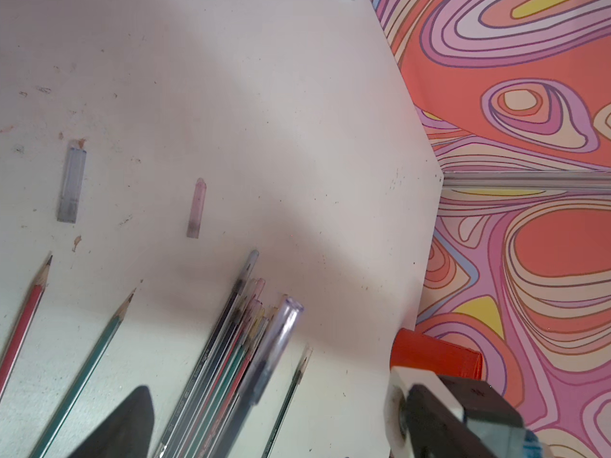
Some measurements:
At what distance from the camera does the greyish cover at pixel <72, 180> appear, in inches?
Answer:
8.0 in
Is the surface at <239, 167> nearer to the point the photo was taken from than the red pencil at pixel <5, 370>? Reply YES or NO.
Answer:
NO
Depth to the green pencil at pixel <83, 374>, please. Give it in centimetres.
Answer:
21.8 cm
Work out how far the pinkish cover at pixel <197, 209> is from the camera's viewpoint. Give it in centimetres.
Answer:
28.5 cm
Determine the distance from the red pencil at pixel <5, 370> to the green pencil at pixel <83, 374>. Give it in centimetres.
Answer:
4.7 cm
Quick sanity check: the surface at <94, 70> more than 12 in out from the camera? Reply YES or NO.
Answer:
NO
